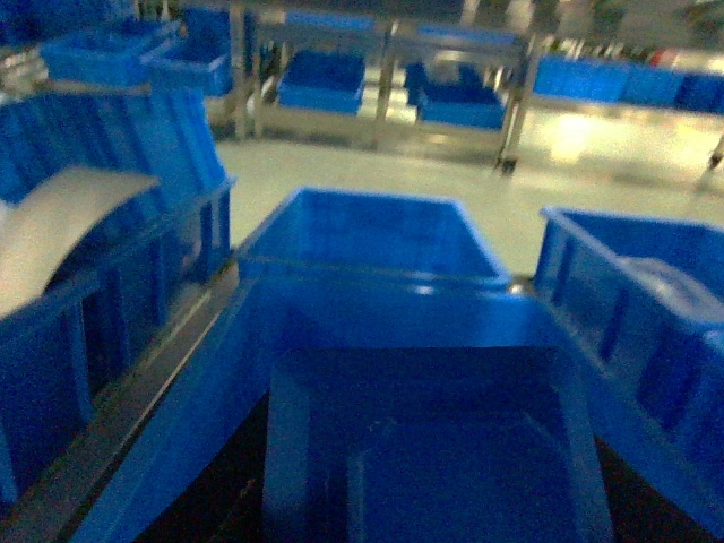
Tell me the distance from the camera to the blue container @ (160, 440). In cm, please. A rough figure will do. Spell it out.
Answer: Twenty-six centimetres.
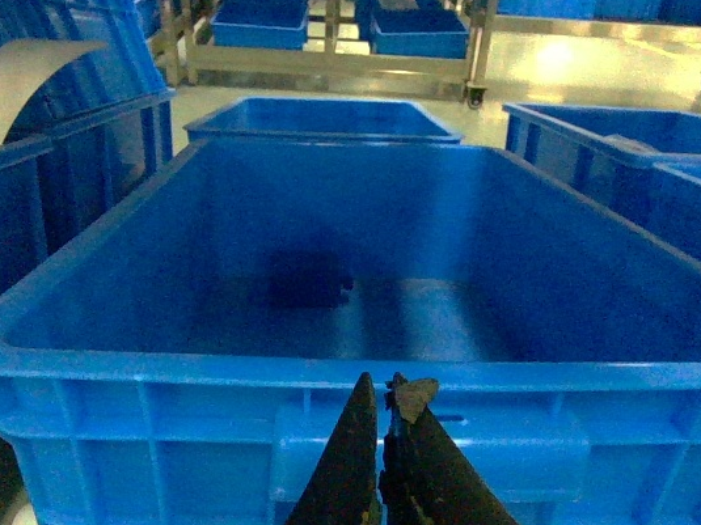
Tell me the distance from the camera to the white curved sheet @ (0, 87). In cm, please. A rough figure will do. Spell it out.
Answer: Fifty centimetres.
